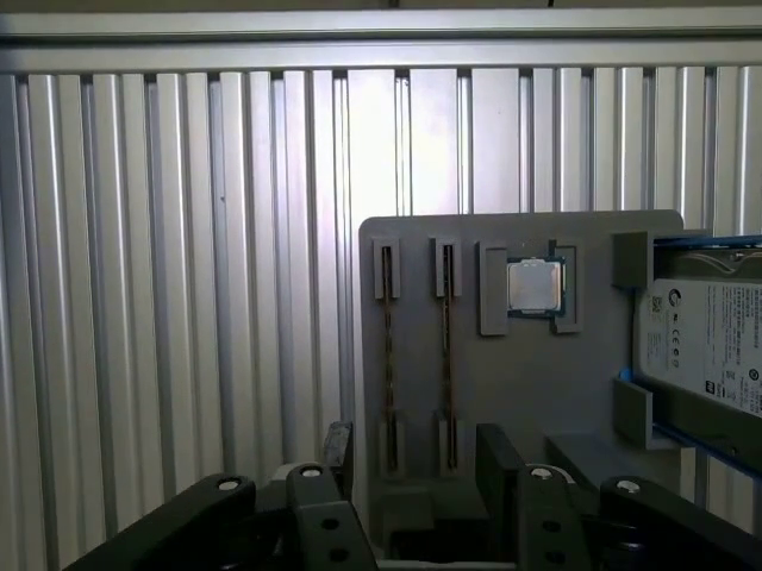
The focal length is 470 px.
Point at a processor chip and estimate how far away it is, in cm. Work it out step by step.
Location: (536, 289)
Edges: (535, 258), (535, 313)
Size in the image = 313 - 258 = 55 px
Physical size ~ 3.4 cm
Depth = focal length * physical size / size in the image = 470 * 3.4 / 55 = 29.1 cm
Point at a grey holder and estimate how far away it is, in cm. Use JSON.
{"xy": [524, 394], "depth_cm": 29.9}
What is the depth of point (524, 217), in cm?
29.3
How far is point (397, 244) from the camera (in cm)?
28.5
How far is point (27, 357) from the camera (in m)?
0.300
